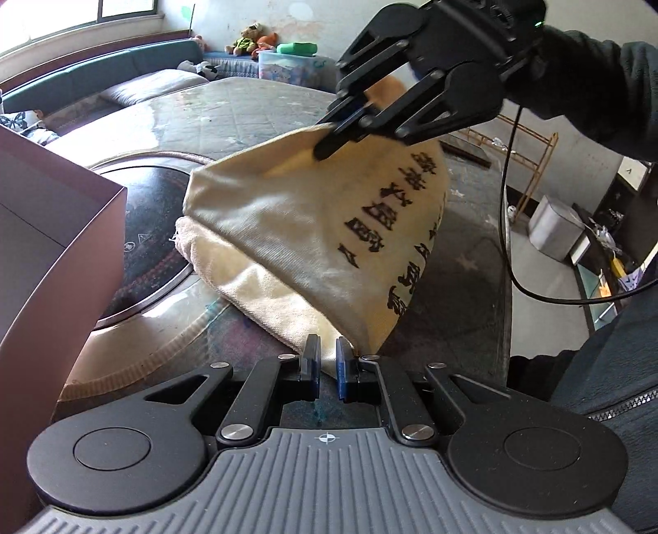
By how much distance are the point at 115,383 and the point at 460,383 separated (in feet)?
0.57

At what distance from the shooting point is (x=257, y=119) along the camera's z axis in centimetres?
44.2

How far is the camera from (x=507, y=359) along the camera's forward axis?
19.5 centimetres

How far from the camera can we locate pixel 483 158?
0.49 meters

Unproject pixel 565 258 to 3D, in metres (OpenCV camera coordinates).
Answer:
(1.559, -0.076, 1.581)

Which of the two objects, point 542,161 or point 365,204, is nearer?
point 365,204

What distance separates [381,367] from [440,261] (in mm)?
185

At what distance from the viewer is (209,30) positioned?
192.2 centimetres

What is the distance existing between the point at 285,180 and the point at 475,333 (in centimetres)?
17.2

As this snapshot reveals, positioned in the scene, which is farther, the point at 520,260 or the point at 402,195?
the point at 520,260

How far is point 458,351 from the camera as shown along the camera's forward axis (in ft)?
0.63

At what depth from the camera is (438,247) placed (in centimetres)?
27.3

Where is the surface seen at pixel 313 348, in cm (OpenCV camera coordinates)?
(-0.6, 3.1, 11.9)

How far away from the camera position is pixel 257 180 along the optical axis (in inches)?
7.06

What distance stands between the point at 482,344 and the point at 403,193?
126 mm

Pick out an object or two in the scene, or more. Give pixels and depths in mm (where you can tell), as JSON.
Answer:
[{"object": "cream cloth shopping bag", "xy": [296, 230], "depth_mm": 170}, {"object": "dark sleeve", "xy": [596, 82]}, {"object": "cable", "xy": [501, 231]}, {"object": "wall", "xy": [226, 19], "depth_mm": 1812}]

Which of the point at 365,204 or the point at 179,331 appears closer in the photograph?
the point at 179,331

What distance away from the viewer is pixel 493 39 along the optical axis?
134 mm
